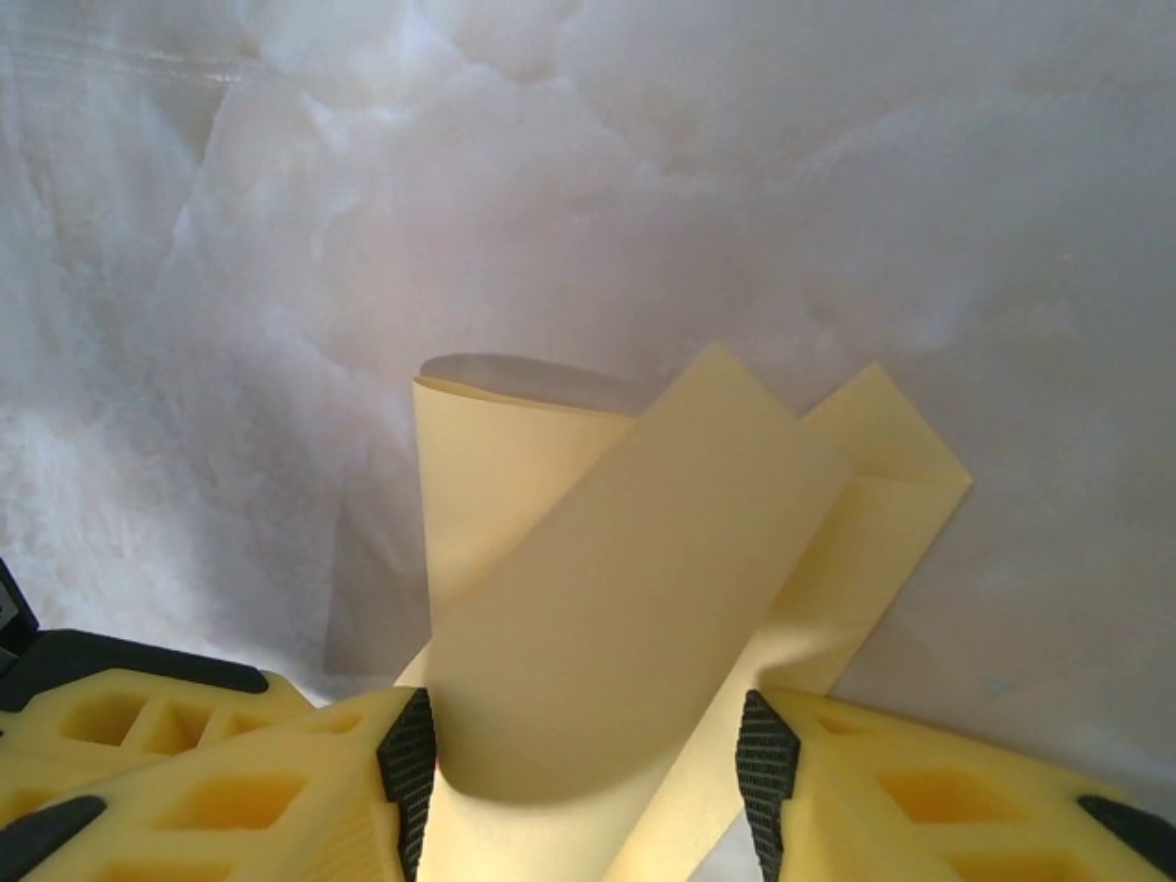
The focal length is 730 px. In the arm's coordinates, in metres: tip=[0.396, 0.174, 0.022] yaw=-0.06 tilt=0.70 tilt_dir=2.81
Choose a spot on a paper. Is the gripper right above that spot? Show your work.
Paper: at (533, 451)
Where the gripper would land: (618, 701)
Offset right in the image: about -0.018 m
Offset up in the image: about 0.031 m
Image right, in the arm's axes = (cos(yaw), sin(yaw)) = (cos(-0.06), sin(-0.06)) = (0.998, -0.060)
Image up, in the arm's axes = (-sin(yaw), cos(yaw)) = (0.060, 0.998)
Move = offset right * image right + offset up * image up = -0.018 * (0.998, -0.060) + 0.031 * (0.060, 0.998) = (-0.016, 0.032) m
Goal = tip + move = (0.396, 0.174) + (-0.016, 0.032) = (0.380, 0.206) m
Distance to move = sqrt((-0.016)^2 + 0.032^2) = 0.036 m
Lined up (within 0.02 m)? 0.036 >= 0.02, so no
